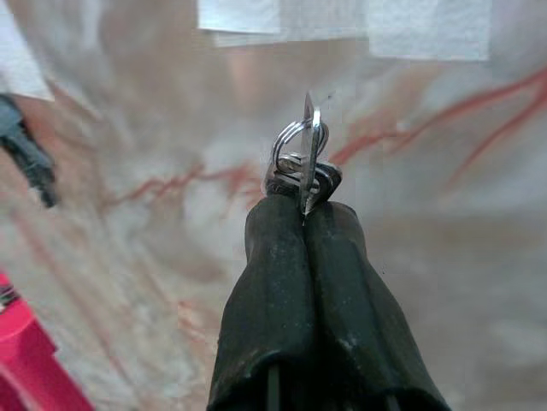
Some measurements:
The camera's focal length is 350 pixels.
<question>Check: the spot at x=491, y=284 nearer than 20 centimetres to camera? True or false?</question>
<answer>true</answer>
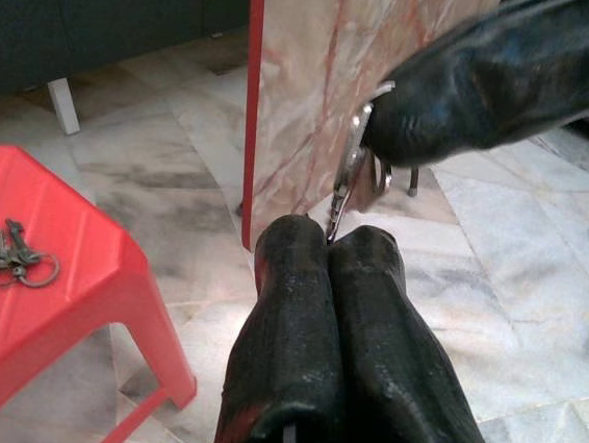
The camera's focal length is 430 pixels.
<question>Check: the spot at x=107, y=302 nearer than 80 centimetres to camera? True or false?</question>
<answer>true</answer>
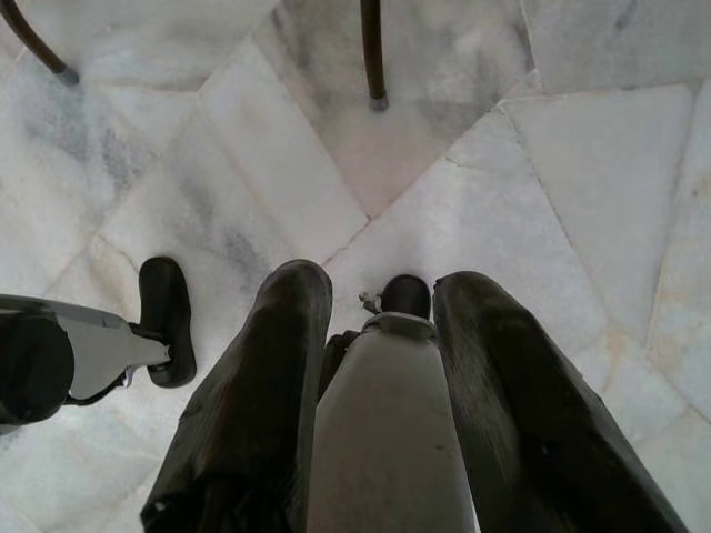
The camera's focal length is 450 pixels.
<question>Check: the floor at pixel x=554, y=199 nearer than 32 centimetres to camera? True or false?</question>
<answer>false</answer>
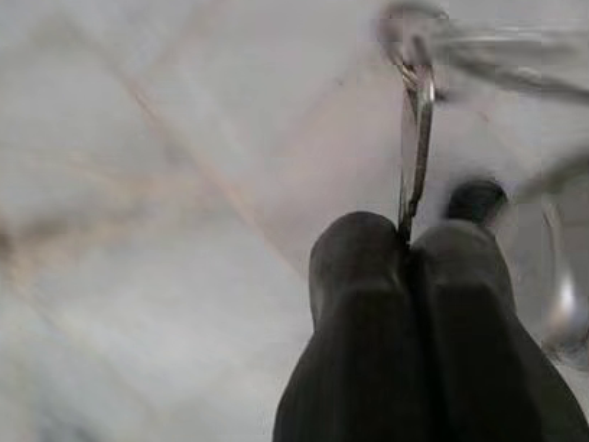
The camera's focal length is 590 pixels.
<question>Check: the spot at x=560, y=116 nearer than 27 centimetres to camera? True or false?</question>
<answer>false</answer>
